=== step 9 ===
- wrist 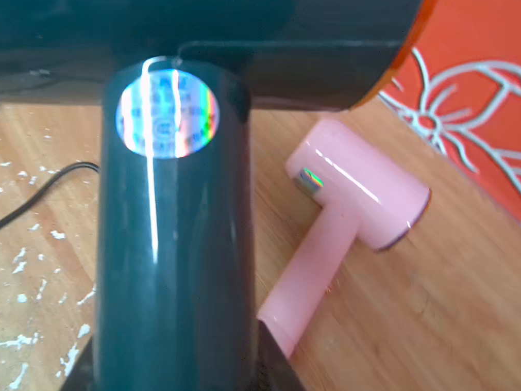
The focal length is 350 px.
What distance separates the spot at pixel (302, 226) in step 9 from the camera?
Approximately 37.3 centimeters.
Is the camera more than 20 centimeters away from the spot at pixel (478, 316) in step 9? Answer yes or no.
yes
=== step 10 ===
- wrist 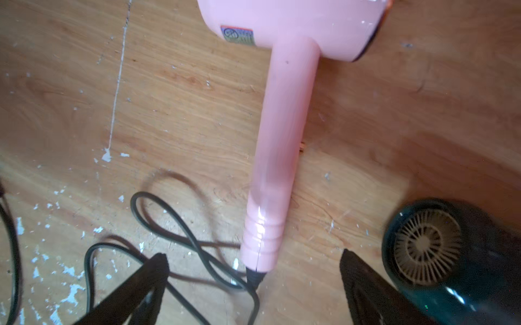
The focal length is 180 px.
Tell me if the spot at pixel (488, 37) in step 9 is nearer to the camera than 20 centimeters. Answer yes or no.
no
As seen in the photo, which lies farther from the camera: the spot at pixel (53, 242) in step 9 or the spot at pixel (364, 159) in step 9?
The spot at pixel (364, 159) in step 9 is the more distant one.
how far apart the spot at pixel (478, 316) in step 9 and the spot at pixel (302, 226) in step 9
Best guess: 18.4 centimeters.
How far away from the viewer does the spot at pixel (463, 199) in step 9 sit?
That's 48.5 centimeters.
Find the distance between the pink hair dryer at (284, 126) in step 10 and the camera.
It's about 12.9 centimeters away.
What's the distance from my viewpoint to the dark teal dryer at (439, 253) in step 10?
About 11.4 centimeters from the camera.
